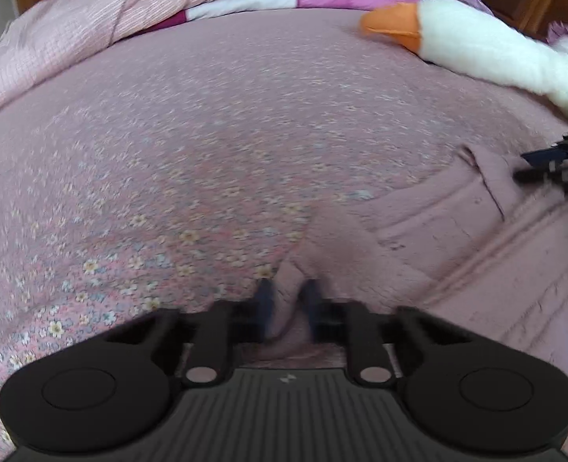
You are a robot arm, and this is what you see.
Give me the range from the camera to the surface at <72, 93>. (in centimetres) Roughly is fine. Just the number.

35

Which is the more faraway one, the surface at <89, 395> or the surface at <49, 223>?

surface at <49, 223>

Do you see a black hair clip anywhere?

No.

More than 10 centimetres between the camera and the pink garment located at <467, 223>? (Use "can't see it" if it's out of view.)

Yes.

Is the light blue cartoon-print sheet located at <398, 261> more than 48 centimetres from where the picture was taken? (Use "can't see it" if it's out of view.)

can't see it

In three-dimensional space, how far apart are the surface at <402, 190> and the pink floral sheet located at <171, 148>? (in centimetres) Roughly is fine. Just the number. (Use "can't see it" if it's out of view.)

20

